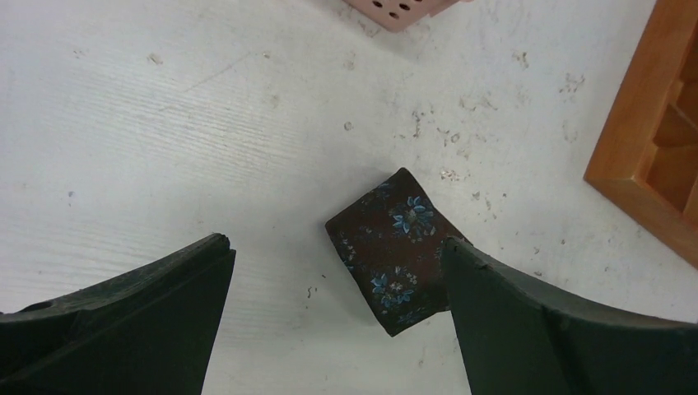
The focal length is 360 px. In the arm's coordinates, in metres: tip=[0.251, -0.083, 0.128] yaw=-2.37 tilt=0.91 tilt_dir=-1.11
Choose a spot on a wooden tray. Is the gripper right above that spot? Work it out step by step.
Wooden tray: pixel (624, 160)
Where the gripper would land: (280, 219)
Error right in the picture ≈ 0.320 m
Error up in the picture ≈ 0.053 m
Picture right, in the arm's axes = (cos(yaw), sin(yaw)) = (cos(-2.37), sin(-2.37)) = (-0.717, -0.697)
Picture up, in the arm's axes = (-sin(yaw), cos(yaw)) = (0.697, -0.717)
Move = error right × picture right + error up × picture up = 0.320 × (-0.717, -0.697) + 0.053 × (0.697, -0.717) = (-0.192, -0.261) m
New position = tip + move = (0.251, -0.083) + (-0.192, -0.261) = (0.059, -0.344) m
Length of the move = √((-0.192)² + (-0.261)²) = 0.324 m
Lined up (within 0.02 m)? 0.324 ≥ 0.02, so no
